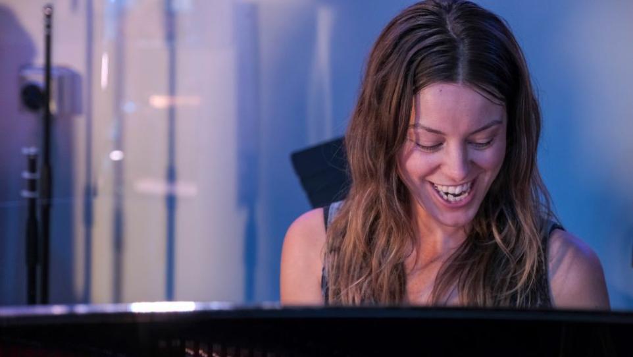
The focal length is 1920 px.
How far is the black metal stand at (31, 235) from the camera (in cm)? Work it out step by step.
Edges: (30, 147), (29, 304)
True span ≈ 28.5 cm
Span in the image = √((30 − 29)² + (304 − 147)²) = 157 px
Depth = focal length × true span / span in the image = 1920 × 28.5 / 157 = 348.5 cm
